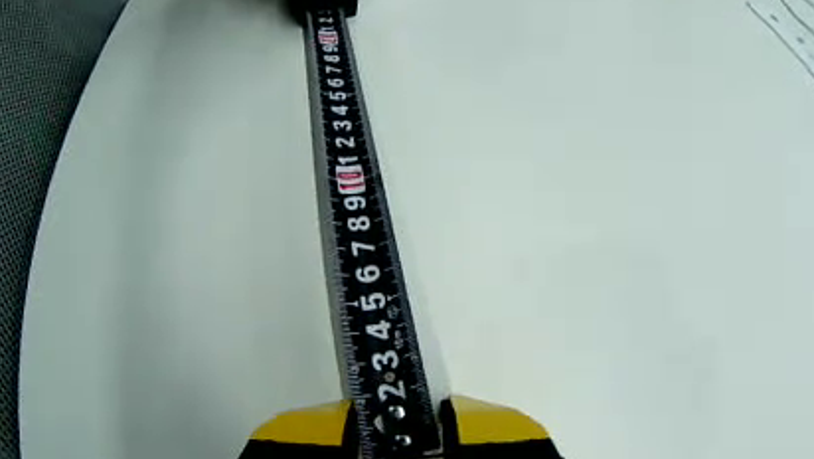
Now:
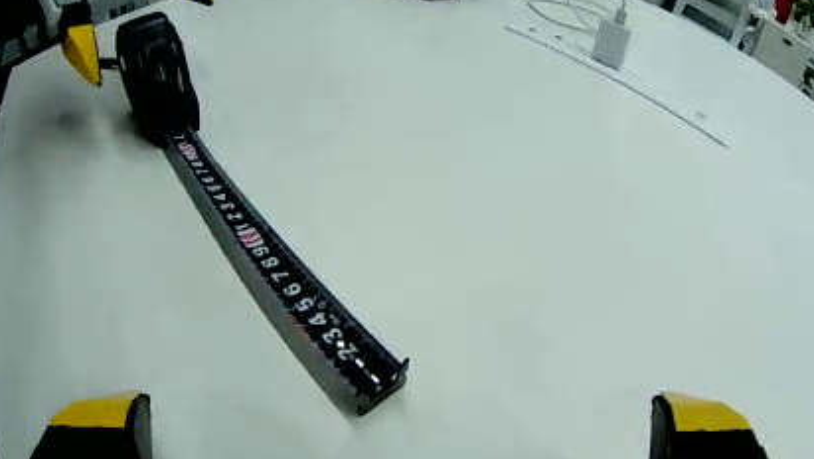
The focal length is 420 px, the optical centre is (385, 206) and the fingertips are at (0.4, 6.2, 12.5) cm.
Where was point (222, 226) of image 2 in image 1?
[322, 152]
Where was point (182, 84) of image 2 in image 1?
out of view
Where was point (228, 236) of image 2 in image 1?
[323, 168]
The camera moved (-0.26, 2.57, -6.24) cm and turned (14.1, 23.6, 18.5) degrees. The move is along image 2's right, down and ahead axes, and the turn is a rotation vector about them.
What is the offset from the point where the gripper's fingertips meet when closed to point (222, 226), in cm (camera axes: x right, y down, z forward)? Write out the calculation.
Same point in image 1: (322, 152)
Lens distortion: too large to triangulate
Depth by eye ≈ 21.3 cm
Right of the camera ≈ -8.7 cm
Down from the camera ≈ 1.1 cm
From the fingertips = (right, down, depth) - fingertips = (-8.7, 1.1, 21.3) - (0.4, 6.2, 12.5) = (-9.1, -5.1, 8.8) cm
If I closed now, would that point be between the fingertips? no
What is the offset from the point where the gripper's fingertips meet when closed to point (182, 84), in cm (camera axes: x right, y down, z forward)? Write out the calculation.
Same point in image 1: out of view, so can't triangulate
Depth by eye ≈ 26.1 cm
Right of the camera ≈ -14.2 cm
Down from the camera ≈ -8.5 cm
From the fingertips = (right, down, depth) - fingertips = (-14.2, -8.5, 26.1) - (0.4, 6.2, 12.5) = (-14.6, -14.7, 13.6) cm
If I closed now, would that point be between the fingertips? no
